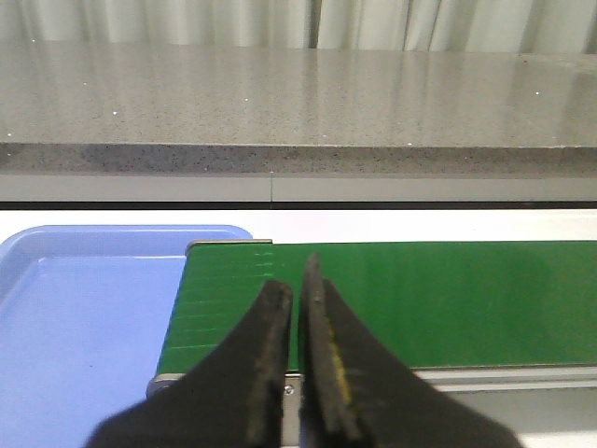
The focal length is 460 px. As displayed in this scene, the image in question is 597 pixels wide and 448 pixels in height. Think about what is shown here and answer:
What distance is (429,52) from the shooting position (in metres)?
1.130

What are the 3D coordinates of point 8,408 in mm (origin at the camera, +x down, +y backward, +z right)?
(154, -344, -218)

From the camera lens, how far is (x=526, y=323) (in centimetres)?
34.7

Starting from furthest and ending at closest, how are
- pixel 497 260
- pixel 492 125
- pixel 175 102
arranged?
pixel 175 102 → pixel 492 125 → pixel 497 260

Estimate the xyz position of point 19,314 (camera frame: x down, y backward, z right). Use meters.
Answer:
(0.103, -0.430, -0.261)

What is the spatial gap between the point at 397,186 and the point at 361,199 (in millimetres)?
51

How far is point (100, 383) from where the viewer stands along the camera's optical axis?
36.6 centimetres

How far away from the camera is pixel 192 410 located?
60mm

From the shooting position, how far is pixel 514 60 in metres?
1.073

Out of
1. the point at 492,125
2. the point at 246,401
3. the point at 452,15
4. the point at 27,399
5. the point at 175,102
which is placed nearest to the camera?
the point at 246,401

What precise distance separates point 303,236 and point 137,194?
0.225 metres

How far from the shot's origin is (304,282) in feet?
0.403

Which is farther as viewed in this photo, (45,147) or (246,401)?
(45,147)

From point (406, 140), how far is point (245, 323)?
0.555 m

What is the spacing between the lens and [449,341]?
1.084 feet

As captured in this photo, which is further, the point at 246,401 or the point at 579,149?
the point at 579,149

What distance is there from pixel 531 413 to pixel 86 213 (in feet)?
1.736

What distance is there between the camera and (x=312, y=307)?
0.323 ft

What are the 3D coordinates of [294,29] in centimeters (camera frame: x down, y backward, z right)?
(-41.4, -109.4, -1.2)

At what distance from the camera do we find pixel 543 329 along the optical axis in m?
0.343

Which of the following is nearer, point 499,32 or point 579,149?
point 579,149

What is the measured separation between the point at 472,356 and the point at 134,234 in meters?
0.359

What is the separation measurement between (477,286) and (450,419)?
35.2 cm
